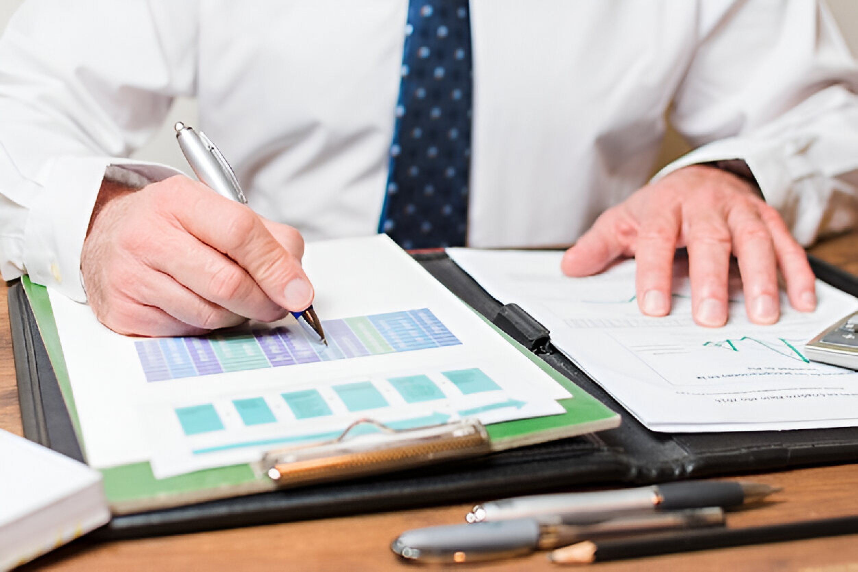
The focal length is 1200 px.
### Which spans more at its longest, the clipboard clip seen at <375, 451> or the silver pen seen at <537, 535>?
the silver pen

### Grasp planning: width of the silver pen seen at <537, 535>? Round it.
1 centimetre

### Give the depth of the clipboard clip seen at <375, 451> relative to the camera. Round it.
50 centimetres

